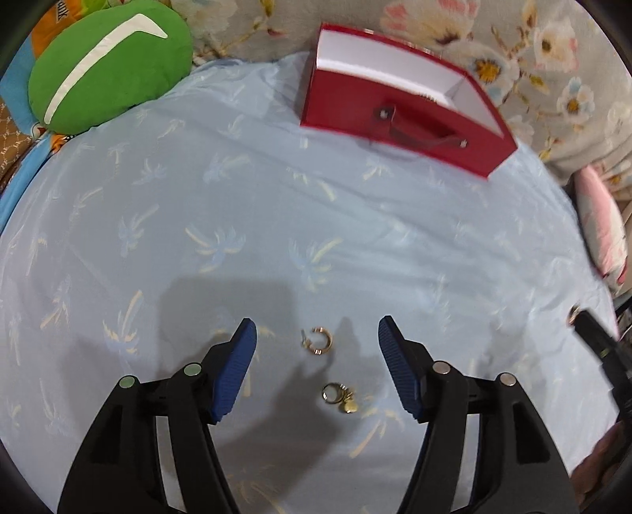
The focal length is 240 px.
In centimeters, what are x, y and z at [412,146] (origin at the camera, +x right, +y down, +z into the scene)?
(13.4, -15.3, 29.3)

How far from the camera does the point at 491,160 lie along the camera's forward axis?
11.51 inches

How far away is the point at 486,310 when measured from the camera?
0.19m

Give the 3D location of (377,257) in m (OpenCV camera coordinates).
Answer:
(0.051, 0.001, 0.195)

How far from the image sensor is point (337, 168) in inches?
9.81

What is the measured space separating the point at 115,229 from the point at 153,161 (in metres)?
0.10

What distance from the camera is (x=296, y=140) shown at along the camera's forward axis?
0.871 feet

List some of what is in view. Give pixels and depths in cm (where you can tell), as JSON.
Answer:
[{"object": "gold pendant earring", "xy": [339, 396], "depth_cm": 13.5}, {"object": "gold hoop earring", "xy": [318, 341]}, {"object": "pink pillow", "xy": [602, 237]}, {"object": "green round cushion", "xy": [107, 63]}]

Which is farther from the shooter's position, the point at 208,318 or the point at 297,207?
the point at 297,207

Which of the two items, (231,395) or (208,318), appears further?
(208,318)

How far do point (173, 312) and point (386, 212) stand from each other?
7.89 inches

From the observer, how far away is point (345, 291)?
0.574 feet

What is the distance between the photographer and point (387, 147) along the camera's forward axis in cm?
30.0

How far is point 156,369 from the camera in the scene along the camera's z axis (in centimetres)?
11.9

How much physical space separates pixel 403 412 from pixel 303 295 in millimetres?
110

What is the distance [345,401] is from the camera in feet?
0.44

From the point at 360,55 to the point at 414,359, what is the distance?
1.716 feet
